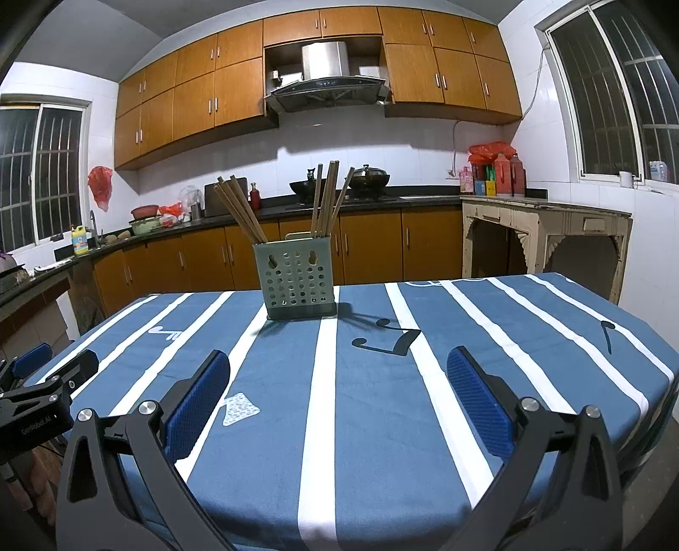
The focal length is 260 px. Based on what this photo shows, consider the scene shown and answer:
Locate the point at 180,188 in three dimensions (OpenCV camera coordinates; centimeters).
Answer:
(-151.4, -82.9, 207.1)

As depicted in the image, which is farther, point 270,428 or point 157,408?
point 270,428

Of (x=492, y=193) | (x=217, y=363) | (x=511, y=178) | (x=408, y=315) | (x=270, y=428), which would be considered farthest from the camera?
(x=492, y=193)

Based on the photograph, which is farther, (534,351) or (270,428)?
(534,351)

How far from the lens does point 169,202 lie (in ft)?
6.921

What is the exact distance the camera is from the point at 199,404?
7.9 cm

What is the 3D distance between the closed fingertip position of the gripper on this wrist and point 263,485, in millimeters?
160

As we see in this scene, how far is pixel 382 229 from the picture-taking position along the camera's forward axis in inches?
62.33

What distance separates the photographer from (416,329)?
1.310ft

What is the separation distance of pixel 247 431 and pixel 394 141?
7.183 feet

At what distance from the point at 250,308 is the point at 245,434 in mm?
331

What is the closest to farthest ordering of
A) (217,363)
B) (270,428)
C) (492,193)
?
1. (217,363)
2. (270,428)
3. (492,193)

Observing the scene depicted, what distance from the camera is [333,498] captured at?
0.498 ft

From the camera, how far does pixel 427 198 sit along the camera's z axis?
1.758 m

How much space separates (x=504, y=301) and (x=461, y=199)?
4.048ft

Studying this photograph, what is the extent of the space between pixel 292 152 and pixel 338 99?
58.2 cm

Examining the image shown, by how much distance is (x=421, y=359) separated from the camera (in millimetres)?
321

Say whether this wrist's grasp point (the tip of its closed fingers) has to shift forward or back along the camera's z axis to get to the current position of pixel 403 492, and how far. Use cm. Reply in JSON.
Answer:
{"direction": "forward", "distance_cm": 2.2}

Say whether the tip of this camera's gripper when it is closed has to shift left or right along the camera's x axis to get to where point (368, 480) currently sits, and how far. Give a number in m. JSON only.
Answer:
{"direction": "right", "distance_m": 0.023}

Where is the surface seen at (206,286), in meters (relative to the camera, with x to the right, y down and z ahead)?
(-0.962, 0.081, 1.736)

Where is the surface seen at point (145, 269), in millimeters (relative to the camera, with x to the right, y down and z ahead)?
(-1519, -46, 1650)

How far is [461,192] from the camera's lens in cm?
196.8

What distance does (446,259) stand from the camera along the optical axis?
1.623m

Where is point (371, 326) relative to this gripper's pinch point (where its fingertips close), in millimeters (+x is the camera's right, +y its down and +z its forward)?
(52, 47, 294)

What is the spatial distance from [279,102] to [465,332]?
195.7 centimetres

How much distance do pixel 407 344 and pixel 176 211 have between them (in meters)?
2.422
